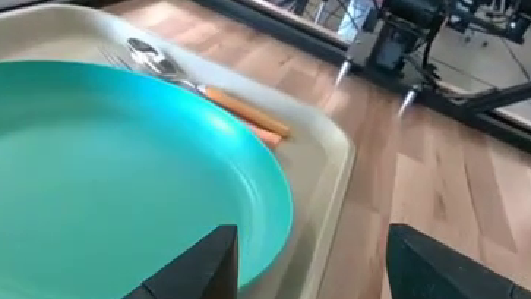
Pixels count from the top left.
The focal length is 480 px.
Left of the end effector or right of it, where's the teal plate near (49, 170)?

left

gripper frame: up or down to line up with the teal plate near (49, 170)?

down

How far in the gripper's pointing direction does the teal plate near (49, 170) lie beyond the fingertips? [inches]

roughly 8 in

